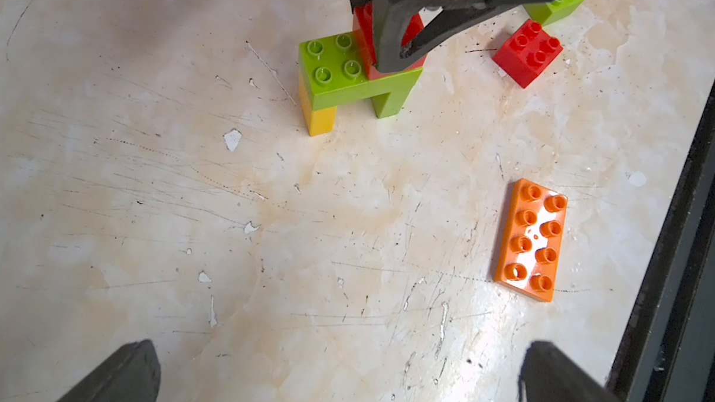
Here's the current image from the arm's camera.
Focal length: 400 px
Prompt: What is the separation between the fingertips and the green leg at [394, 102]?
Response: roughly 175 mm

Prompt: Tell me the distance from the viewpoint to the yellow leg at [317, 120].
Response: roughly 241 mm

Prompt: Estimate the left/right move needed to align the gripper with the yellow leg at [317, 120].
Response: left 8 mm

